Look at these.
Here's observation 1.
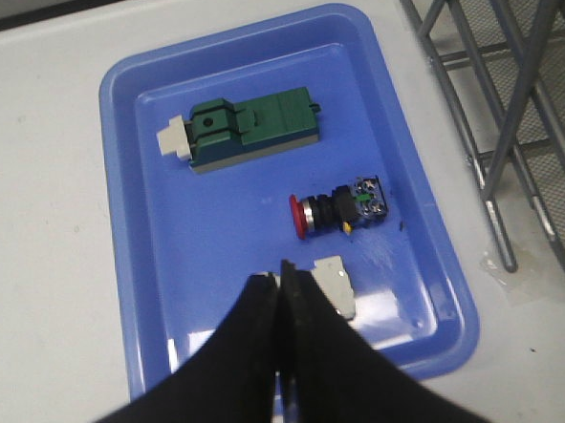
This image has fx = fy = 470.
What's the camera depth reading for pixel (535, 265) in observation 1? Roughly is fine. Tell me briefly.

Pixel (535, 265) in observation 1 sits about 37 cm away.

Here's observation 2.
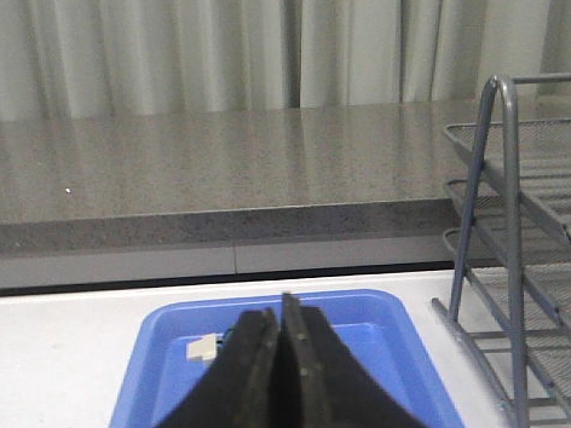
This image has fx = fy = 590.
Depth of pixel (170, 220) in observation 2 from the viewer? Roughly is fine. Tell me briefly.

Close to 70 cm.

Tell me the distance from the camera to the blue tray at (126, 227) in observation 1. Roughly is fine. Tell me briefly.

40 cm from the camera.

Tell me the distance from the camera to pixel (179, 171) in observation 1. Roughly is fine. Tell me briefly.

Close to 43 cm.

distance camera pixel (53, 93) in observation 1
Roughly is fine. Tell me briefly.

About 48 cm from the camera.

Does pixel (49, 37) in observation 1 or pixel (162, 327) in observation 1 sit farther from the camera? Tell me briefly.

Looks like pixel (49, 37) in observation 1.

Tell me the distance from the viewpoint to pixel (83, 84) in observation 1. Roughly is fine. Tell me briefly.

Around 48 cm.

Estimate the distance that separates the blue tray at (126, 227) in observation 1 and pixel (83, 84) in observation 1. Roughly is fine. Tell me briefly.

Around 18 cm, point to point.

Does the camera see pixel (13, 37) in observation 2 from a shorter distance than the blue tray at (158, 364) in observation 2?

No

